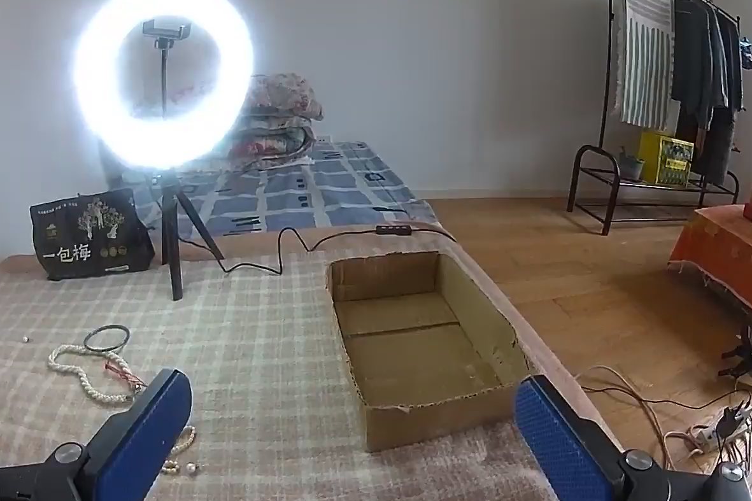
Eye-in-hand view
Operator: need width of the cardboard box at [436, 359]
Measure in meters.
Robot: Maybe 0.184 meters.
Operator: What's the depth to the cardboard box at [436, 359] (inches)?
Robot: Approximately 16.9 inches.
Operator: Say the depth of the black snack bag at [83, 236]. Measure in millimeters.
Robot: Looks like 586 millimeters.
